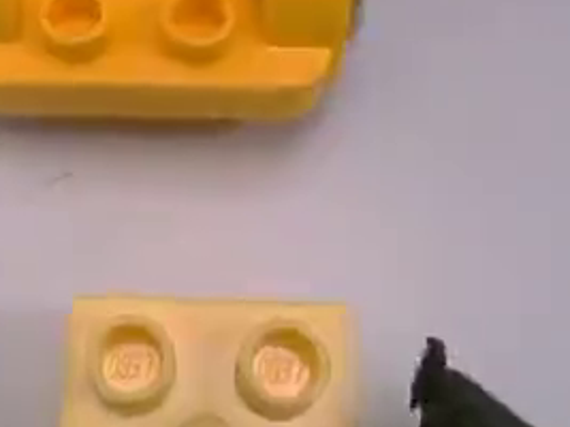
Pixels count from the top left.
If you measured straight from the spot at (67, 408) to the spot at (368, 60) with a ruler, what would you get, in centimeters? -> It's about 7.2 centimeters.
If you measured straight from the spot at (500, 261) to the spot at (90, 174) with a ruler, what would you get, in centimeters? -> It's about 5.9 centimeters.
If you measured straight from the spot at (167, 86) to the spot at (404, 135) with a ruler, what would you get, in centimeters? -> It's about 4.1 centimeters.
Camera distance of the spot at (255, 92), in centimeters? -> Its depth is about 10.5 centimeters.
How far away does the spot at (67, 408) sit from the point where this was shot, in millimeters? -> Around 87 millimeters.
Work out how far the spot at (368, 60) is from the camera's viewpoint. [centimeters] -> Roughly 13.2 centimeters from the viewpoint.
